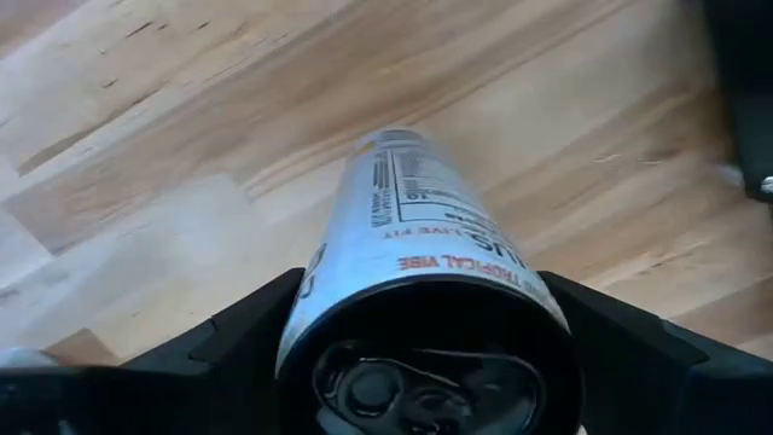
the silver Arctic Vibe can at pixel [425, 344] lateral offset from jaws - left 0.5 cm
